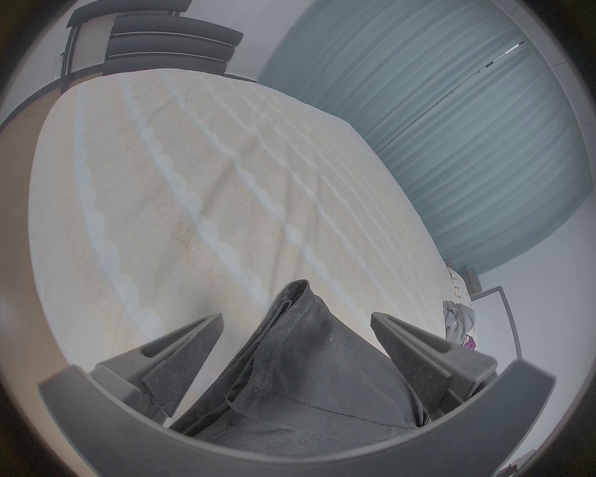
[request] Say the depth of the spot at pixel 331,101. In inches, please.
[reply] Its depth is about 47.7 inches.
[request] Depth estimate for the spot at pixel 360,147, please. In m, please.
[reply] I'd estimate 0.742 metres.
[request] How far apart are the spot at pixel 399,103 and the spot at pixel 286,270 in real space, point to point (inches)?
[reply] The distance is about 64.2 inches.
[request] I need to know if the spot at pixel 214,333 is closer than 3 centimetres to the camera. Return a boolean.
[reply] false
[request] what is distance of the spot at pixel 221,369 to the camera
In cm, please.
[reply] That's 8.5 centimetres.
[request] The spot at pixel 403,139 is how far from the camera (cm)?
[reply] The depth is 108.8 centimetres.
